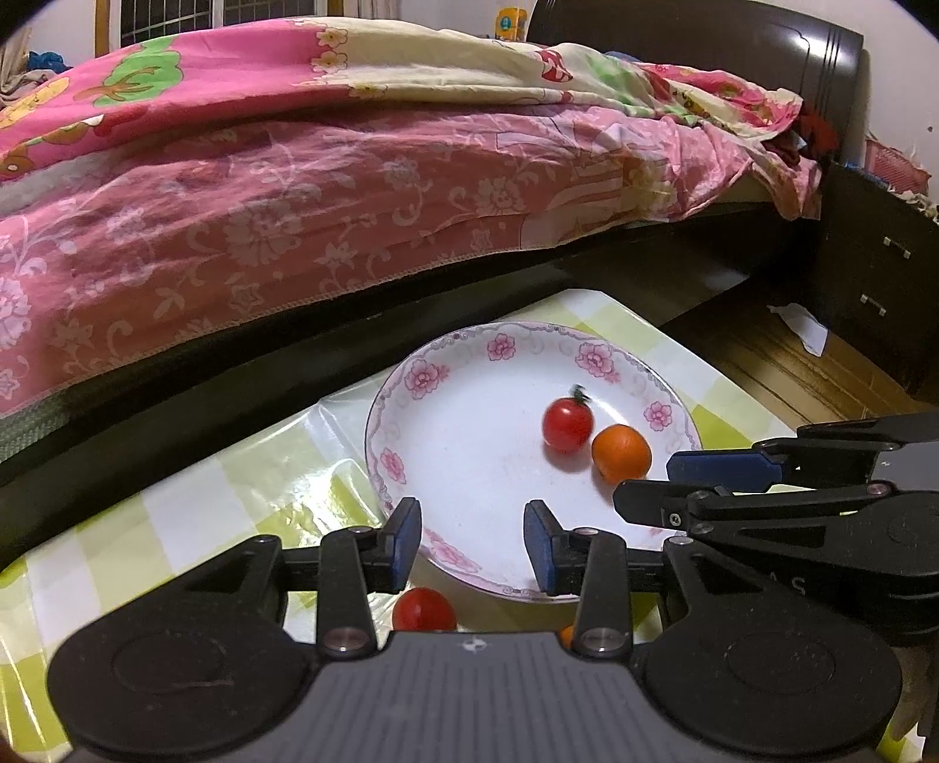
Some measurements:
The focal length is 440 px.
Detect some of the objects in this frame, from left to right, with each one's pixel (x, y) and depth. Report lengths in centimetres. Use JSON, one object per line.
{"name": "pink floral blanket", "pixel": [155, 196], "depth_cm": 16.5}
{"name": "red cherry tomato", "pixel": [418, 608], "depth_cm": 17.1}
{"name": "white floral plate", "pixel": [455, 428], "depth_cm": 25.9}
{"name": "red cherry tomato", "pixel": [568, 422], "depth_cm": 23.8}
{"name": "orange cherry tomato", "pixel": [620, 453], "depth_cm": 22.0}
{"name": "white paper scrap", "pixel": [813, 335], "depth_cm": 95.1}

